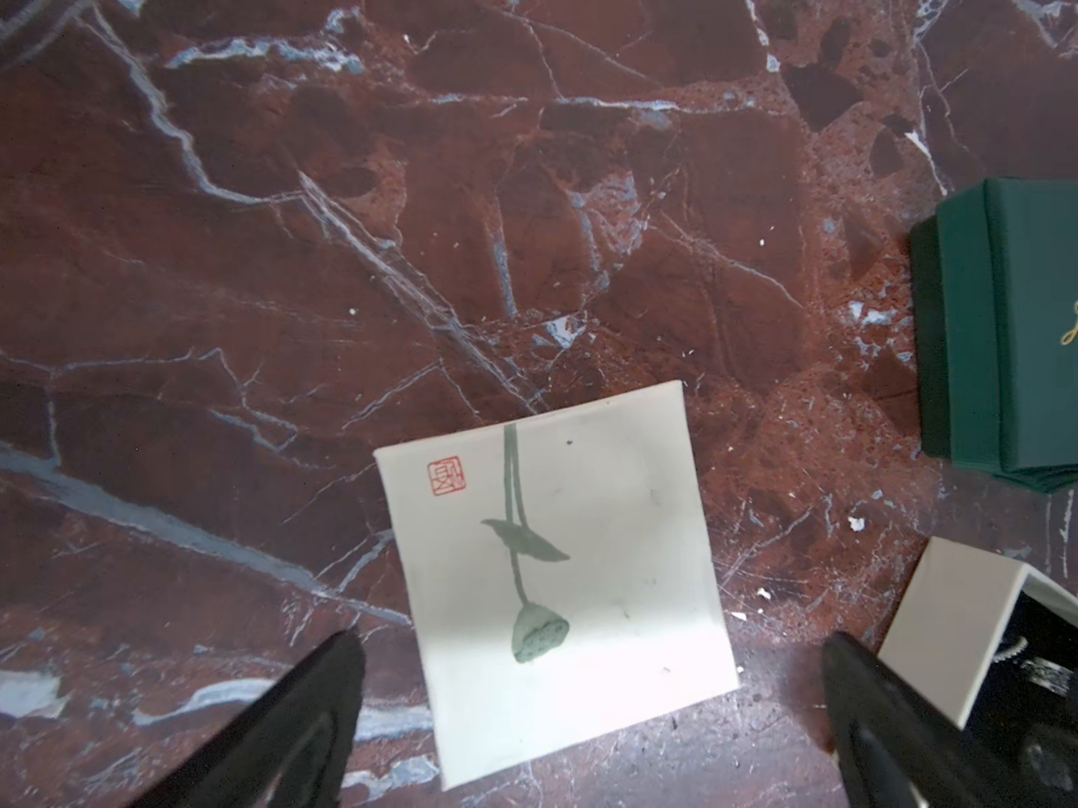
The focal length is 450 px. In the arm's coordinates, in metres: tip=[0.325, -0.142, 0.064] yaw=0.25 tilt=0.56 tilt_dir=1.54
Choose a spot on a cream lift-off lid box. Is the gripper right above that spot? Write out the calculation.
Cream lift-off lid box: pixel (552, 526)
Going straight down, the gripper lands at: (577, 602)
Offset right in the picture ≈ -0.007 m
Offset up in the picture ≈ 0.020 m
Picture right, in the arm's axes = (cos(yaw), sin(yaw)) = (cos(0.25), sin(0.25)) = (0.969, 0.247)
Picture up, in the arm's axes = (-sin(yaw), cos(yaw)) = (-0.247, 0.969)
Move = offset right × picture right + offset up × picture up = -0.007 × (0.969, 0.247) + 0.020 × (-0.247, 0.969) = (-0.012, 0.018) m
Goal = tip + move = (0.325, -0.142) + (-0.012, 0.018) = (0.313, -0.124) m
Length of the move = √((-0.012)² + 0.018²) = 0.022 m
Lined up (within 0.02 m)? 0.022 ≥ 0.02, so no
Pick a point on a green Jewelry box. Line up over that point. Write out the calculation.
Green Jewelry box: pixel (1064, 276)
Going straight down, the gripper lands at: (577, 602)
Offset right in the picture ≈ 0.149 m
Offset up in the picture ≈ 0.089 m
Picture right, in the arm's axes = (cos(yaw), sin(yaw)) = (cos(0.25), sin(0.25)) = (0.969, 0.247)
Picture up, in the arm's axes = (-sin(yaw), cos(yaw)) = (-0.247, 0.969)
Move = offset right × picture right + offset up × picture up = 0.149 × (0.969, 0.247) + 0.089 × (-0.247, 0.969) = (0.122, 0.123) m
Goal = tip + move = (0.325, -0.142) + (0.122, 0.123) = (0.447, -0.019) m
Length of the move = √(0.122² + 0.123²) = 0.173 m
Lined up already (within 0.02 m)? 0.173 ≥ 0.02, so no
